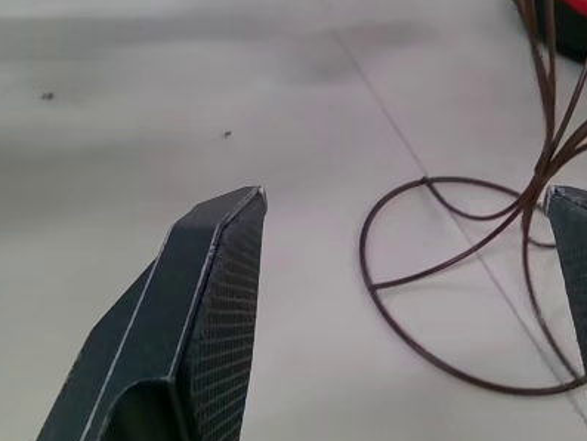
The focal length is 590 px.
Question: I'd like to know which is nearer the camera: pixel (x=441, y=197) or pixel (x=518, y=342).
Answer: Between pixel (x=441, y=197) and pixel (x=518, y=342), the one closer to the camera is pixel (x=518, y=342).

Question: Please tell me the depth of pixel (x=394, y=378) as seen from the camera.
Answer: The distance between the camera and pixel (x=394, y=378) comes out to 28.5 cm.

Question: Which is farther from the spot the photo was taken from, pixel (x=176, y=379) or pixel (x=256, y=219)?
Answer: Between pixel (x=176, y=379) and pixel (x=256, y=219), the object deeper in the scene is pixel (x=256, y=219).

